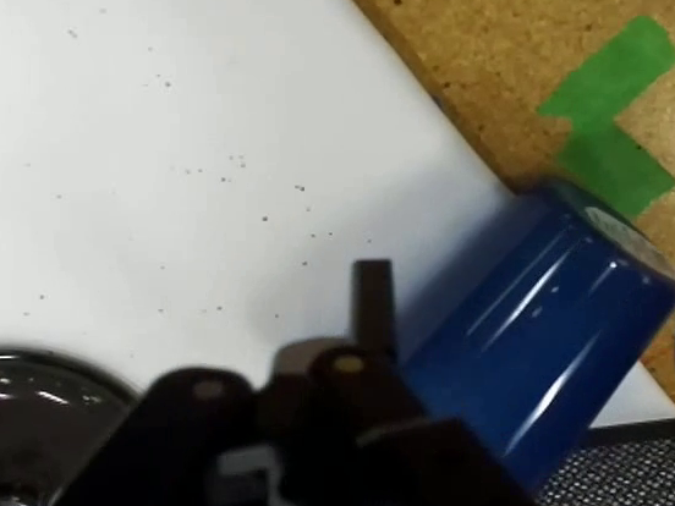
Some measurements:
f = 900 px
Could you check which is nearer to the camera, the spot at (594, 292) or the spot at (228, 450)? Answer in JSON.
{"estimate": "spot at (228, 450)"}
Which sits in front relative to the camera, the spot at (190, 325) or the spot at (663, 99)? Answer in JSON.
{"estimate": "spot at (663, 99)"}
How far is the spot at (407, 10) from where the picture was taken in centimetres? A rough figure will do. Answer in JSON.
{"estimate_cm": 28}
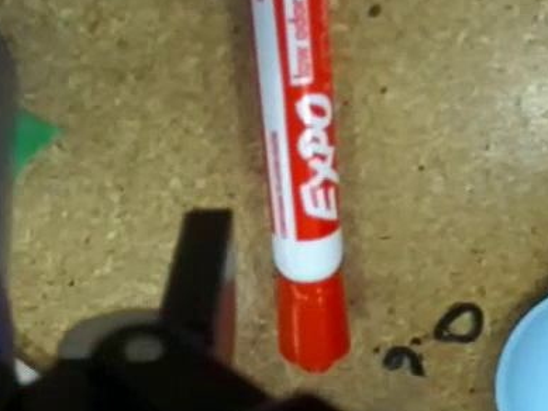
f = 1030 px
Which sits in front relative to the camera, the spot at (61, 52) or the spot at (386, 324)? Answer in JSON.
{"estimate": "spot at (61, 52)"}
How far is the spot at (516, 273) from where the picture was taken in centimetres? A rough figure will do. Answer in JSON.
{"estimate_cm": 27}
